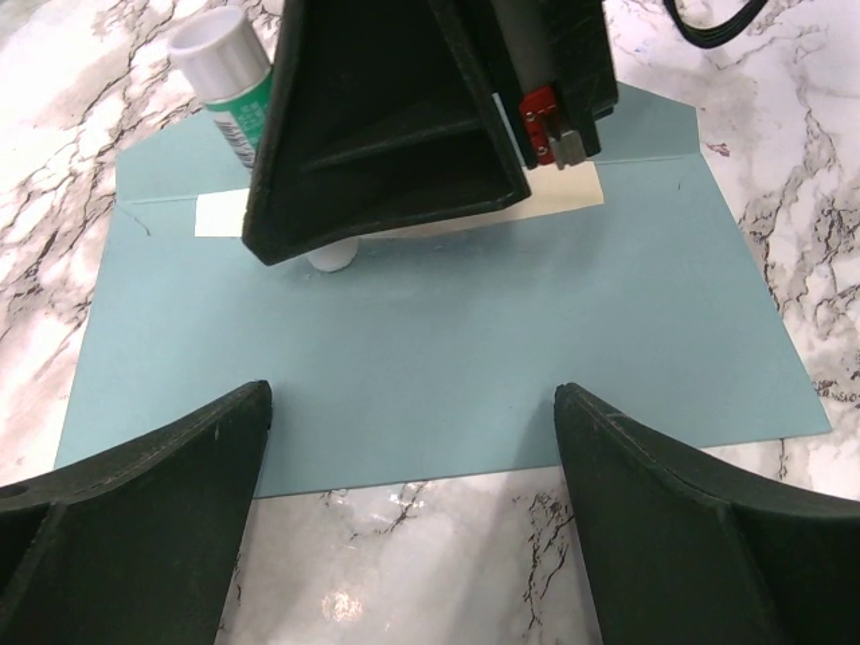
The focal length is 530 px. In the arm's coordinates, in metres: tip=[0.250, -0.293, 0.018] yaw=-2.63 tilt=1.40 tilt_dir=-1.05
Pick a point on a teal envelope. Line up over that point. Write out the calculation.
Teal envelope: pixel (413, 363)
Spot straight below the gripper: (412, 402)
Error right in the image ~ 0.000 m
Error up in the image ~ 0.013 m
Image right, in the arm's axes = (cos(yaw), sin(yaw)) = (cos(-2.63), sin(-2.63)) = (-0.872, -0.490)
Image up, in the arm's axes = (-sin(yaw), cos(yaw)) = (0.490, -0.872)
Move = error right * image right + error up * image up = 0.000 * (-0.872, -0.490) + 0.013 * (0.490, -0.872) = (0.006, -0.011) m
Goal = tip + move = (0.250, -0.293) + (0.006, -0.011) = (0.256, -0.304) m
Length of the move = sqrt(0.006**2 + (-0.011)**2) = 0.013 m
Lined up already (within 0.02 m)? 0.013 < 0.02, so yes
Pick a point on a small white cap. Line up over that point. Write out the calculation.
Small white cap: pixel (217, 47)
Spot straight below the gripper: (412, 402)
Error right in the image ~ -0.039 m
Error up in the image ~ 0.051 m
Image right, in the arm's axes = (cos(yaw), sin(yaw)) = (cos(-2.63), sin(-2.63)) = (-0.872, -0.490)
Image up, in the arm's axes = (-sin(yaw), cos(yaw)) = (0.490, -0.872)
Move = error right * image right + error up * image up = -0.039 * (-0.872, -0.490) + 0.051 * (0.490, -0.872) = (0.059, -0.025) m
Goal = tip + move = (0.250, -0.293) + (0.059, -0.025) = (0.309, -0.318) m
Length of the move = sqrt(0.059**2 + (-0.025)**2) = 0.064 m
Lined up already (within 0.02 m)? 0.064 >= 0.02, so no
